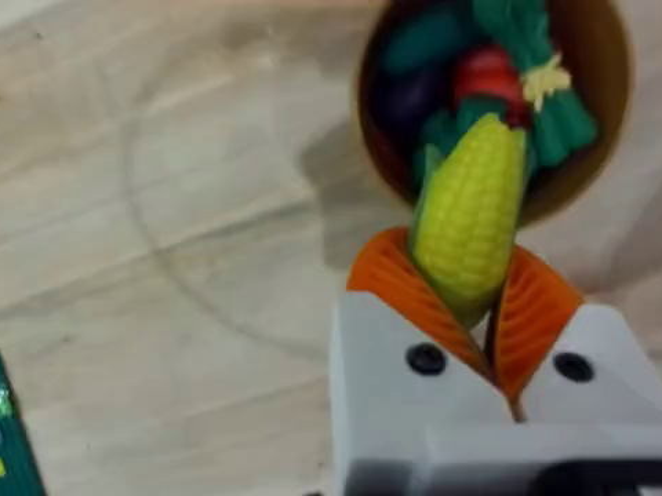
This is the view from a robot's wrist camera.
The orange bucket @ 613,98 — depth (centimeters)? 26
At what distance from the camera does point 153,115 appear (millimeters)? 366
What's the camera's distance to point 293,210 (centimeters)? 37
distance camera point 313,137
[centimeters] 36
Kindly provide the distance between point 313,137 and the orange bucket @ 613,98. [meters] 0.19
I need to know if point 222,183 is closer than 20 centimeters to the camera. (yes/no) no
